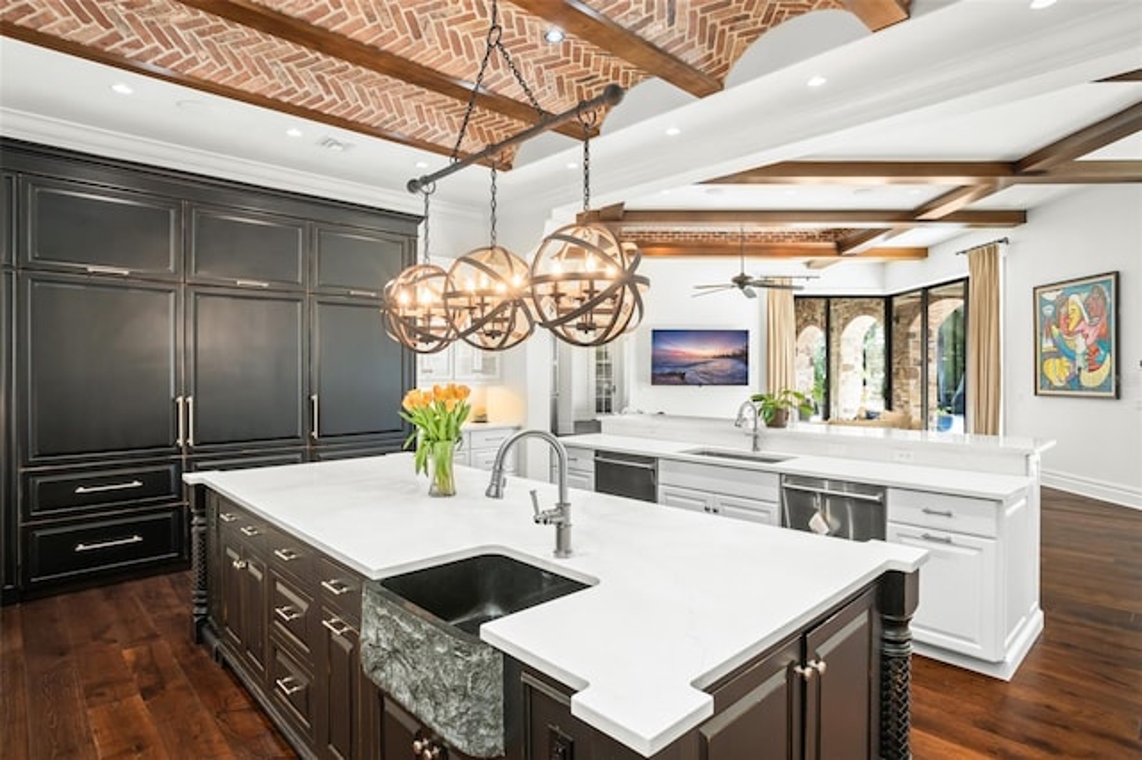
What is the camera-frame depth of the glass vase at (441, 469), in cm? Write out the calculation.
Opposite edges: (443, 440), (441, 497)
True size across the view ≈ 24.4 cm
Size in the image = √((443 - 441)² + (497 - 440)²) = 57 px
Focal length ≈ 620 px
Depth = focal length · true size / size in the image = 620 · 24.4 / 57 = 265.4 cm
